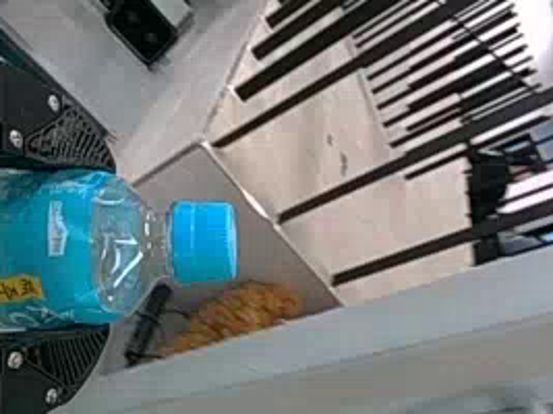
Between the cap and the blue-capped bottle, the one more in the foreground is the blue-capped bottle.
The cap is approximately 0.026 meters in width.
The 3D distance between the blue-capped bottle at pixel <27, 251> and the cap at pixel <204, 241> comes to 0.061 meters.
